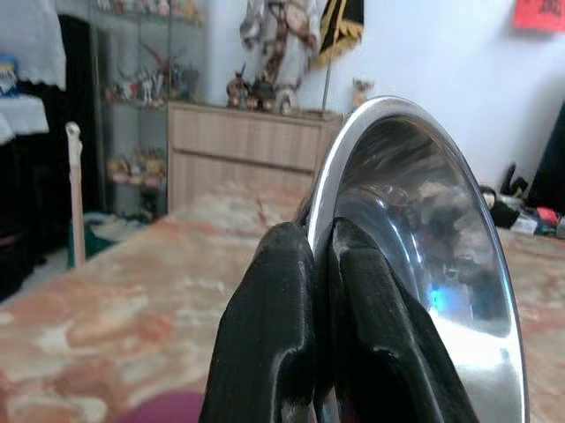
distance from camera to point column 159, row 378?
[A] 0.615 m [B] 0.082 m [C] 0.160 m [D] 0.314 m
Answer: [D]
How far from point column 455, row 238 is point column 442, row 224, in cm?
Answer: 1.2 cm.
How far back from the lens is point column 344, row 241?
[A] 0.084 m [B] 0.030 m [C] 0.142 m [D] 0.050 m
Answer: [A]
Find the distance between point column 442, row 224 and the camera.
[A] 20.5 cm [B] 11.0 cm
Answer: [A]
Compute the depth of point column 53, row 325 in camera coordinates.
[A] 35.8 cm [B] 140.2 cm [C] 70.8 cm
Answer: [A]
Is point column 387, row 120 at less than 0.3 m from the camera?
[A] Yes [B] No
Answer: [A]
